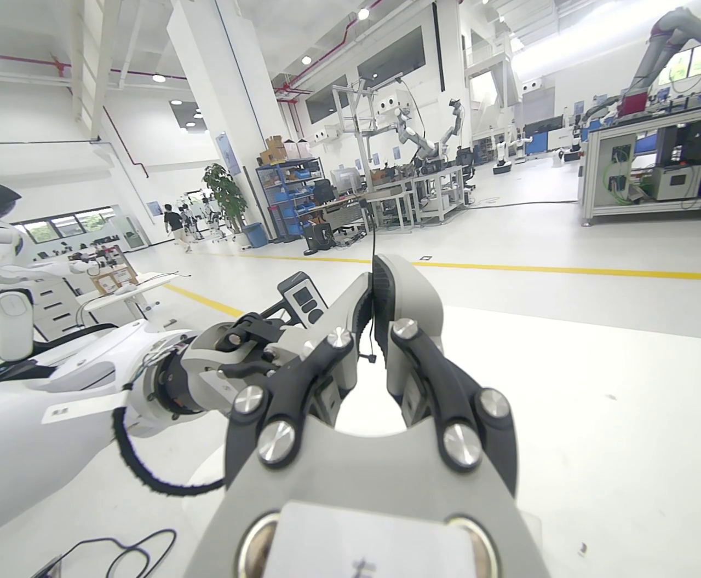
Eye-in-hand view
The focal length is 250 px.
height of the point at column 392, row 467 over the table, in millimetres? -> 307
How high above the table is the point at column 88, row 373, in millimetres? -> 273
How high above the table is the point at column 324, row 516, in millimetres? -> 312
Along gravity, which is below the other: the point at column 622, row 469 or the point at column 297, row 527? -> point at column 622, row 469
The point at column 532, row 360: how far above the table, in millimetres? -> 0
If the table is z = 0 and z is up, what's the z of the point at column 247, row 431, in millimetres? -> 316
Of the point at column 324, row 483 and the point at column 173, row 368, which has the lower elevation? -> point at column 173, row 368
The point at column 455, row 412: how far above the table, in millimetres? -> 307
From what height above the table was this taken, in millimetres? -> 371
